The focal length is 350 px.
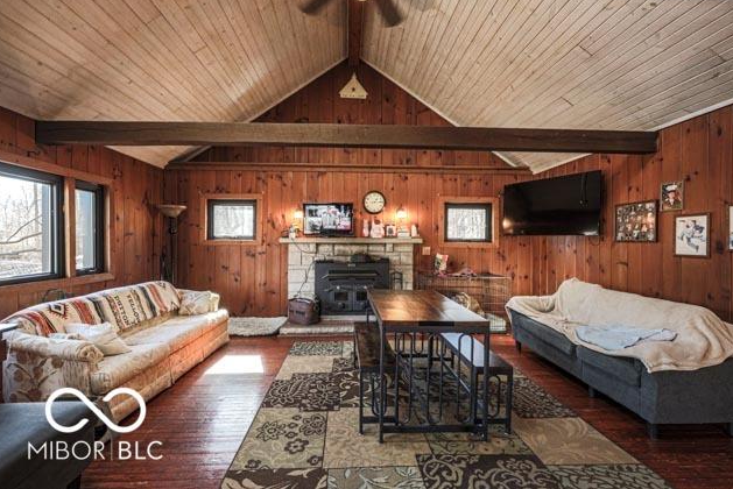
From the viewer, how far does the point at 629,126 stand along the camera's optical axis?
366 cm

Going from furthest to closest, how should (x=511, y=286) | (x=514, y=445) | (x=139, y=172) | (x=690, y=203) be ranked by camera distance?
1. (x=511, y=286)
2. (x=139, y=172)
3. (x=690, y=203)
4. (x=514, y=445)

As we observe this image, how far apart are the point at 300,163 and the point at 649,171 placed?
449 centimetres

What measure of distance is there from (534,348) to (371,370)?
235cm

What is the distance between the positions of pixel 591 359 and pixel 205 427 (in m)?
3.11

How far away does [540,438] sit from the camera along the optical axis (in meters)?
2.45

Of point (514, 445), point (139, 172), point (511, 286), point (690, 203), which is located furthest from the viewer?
point (511, 286)

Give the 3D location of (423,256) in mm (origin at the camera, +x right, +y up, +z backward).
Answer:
(954, -204, -5870)

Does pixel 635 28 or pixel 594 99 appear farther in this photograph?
pixel 594 99

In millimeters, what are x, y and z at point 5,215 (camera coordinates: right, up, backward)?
(-3231, 256, -3115)

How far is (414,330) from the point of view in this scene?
2.37 m

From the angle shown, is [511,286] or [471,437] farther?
[511,286]

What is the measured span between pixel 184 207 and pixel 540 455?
16.7 ft

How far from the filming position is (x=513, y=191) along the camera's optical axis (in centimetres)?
524

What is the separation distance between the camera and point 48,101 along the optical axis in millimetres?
3092

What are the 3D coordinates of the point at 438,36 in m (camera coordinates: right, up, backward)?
(0.80, 2.32, -3.90)

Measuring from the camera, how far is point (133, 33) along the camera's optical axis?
2846 mm

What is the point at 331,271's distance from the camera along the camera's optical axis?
5.47 meters

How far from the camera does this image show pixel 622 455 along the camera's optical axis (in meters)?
2.27

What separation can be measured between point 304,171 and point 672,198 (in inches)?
182

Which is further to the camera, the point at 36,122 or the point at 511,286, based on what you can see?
the point at 511,286

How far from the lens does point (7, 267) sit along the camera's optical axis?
10.2 feet

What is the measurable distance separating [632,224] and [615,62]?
174 centimetres
